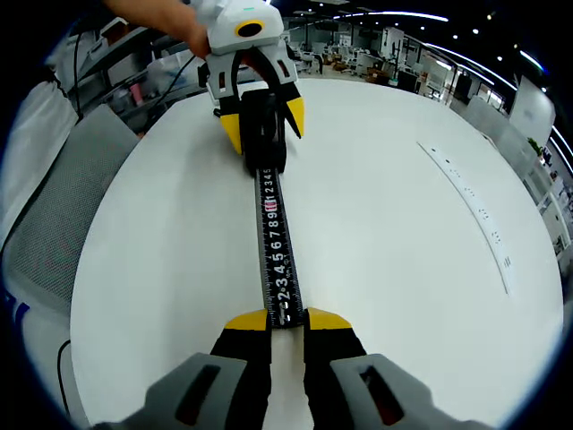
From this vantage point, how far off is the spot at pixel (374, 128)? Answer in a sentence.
The distance from the camera to the spot at pixel (374, 128) comes out to 28.8 centimetres.

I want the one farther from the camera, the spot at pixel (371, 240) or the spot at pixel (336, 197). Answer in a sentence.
Of the pair the spot at pixel (371, 240) and the spot at pixel (336, 197), the one farther out is the spot at pixel (336, 197).

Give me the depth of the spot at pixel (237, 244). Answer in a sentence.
The distance from the camera to the spot at pixel (237, 244) comes out to 16.1 centimetres.

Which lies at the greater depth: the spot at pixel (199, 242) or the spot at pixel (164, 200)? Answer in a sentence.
Out of the spot at pixel (199, 242) and the spot at pixel (164, 200), the one further from the camera is the spot at pixel (164, 200).

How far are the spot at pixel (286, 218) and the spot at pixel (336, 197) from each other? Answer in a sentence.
The spot at pixel (286, 218) and the spot at pixel (336, 197) are 6.2 centimetres apart.

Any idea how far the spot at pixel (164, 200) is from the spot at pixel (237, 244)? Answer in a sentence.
The straight-line distance between the spot at pixel (164, 200) and the spot at pixel (237, 244) is 12.2 centimetres.

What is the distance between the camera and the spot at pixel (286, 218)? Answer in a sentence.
From the viewpoint of this photo, the spot at pixel (286, 218) is 16.1 centimetres away.

